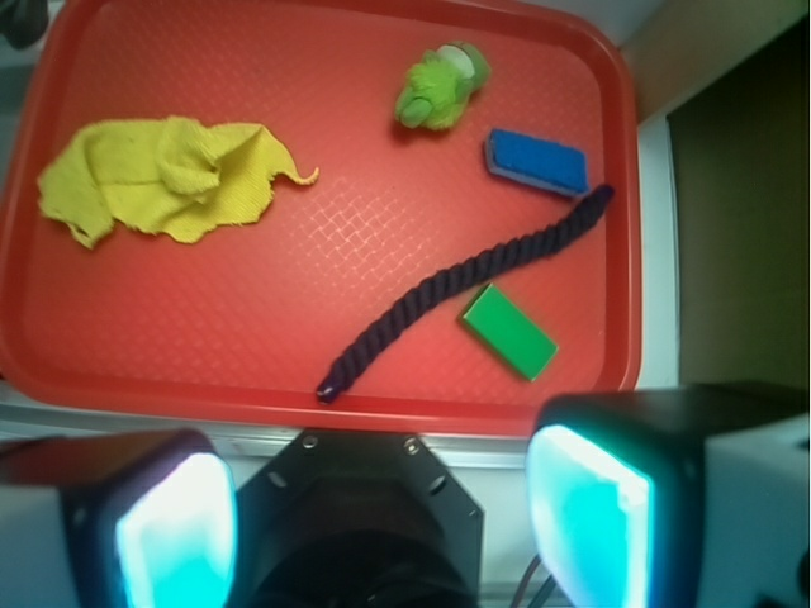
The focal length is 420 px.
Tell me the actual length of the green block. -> Probably 6.3 centimeters.
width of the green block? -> It measures about 3.1 centimeters.
